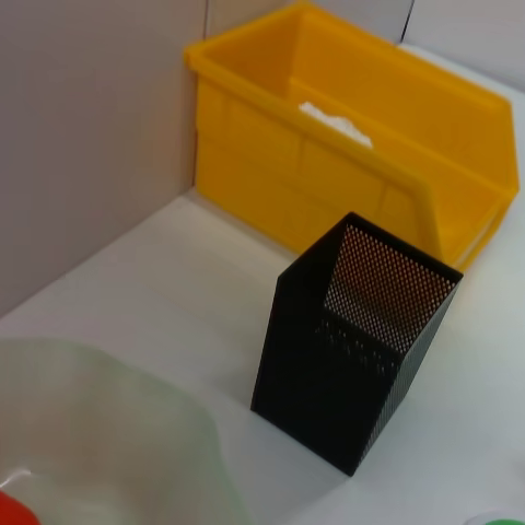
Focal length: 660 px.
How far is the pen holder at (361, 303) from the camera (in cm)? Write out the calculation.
True size ≈ 12.7 cm
Edges: (287, 433), (397, 238)
Size in the image = √((397 − 287)² + (433 − 238)²) = 224 px
Distance from the camera = focal length × true size / size in the image = 660 × 12.7 / 224 = 37.4 cm
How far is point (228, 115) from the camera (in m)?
0.449
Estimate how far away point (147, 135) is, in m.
0.441
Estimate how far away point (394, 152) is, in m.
0.536
